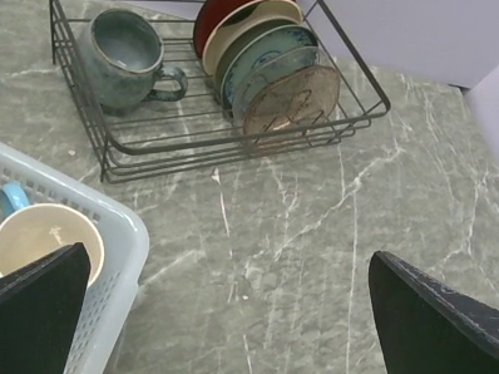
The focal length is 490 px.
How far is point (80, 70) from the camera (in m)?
0.522
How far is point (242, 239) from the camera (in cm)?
59.7
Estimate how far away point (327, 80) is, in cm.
63.4
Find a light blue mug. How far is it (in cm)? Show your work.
Position in the image: (120, 49)
Endpoints: (91, 89), (162, 41)
Span in the image = √((162 - 91)² + (89 - 41)²) = 86 px
Actual span ≈ 9.4 cm
Depth = focal length × actual span / span in the image = 490 × 9.4 / 86 = 53.6 cm
